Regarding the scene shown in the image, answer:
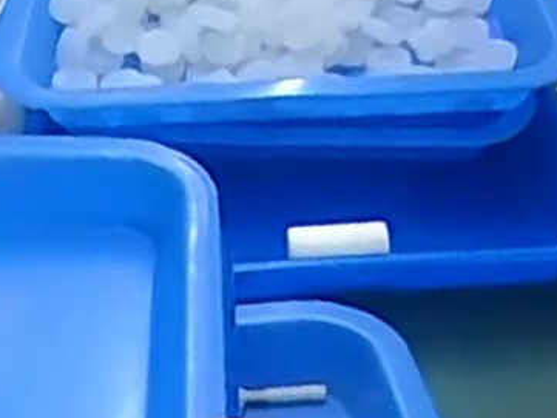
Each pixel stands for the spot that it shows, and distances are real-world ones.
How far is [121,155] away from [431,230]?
189 mm

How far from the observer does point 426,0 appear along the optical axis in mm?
578

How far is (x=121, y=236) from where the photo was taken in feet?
1.375

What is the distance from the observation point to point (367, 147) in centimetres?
52.1

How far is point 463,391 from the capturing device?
17.93 inches

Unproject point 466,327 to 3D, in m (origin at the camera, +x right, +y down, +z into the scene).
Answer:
(0.074, 0.046, 0.464)

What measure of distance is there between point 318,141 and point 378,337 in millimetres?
125

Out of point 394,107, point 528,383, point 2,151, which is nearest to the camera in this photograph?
point 2,151

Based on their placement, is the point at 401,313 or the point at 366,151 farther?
the point at 366,151

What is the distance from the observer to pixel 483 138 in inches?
20.28

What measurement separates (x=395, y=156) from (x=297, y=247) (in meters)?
0.077

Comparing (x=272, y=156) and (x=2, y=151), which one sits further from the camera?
(x=272, y=156)

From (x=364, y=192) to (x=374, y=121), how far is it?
4.2 centimetres

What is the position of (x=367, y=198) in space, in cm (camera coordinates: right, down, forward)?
(4.1, -0.5, 54.4)

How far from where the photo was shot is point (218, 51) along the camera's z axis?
0.540 m

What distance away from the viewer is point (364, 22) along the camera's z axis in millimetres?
550

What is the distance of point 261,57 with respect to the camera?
1.728ft

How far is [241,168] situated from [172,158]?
0.119m

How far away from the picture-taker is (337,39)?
546 millimetres

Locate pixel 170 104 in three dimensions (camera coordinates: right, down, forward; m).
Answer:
(-0.047, -0.046, 0.506)

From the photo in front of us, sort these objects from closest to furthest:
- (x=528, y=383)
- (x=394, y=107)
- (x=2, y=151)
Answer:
(x=2, y=151)
(x=528, y=383)
(x=394, y=107)

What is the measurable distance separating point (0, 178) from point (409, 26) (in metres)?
0.232
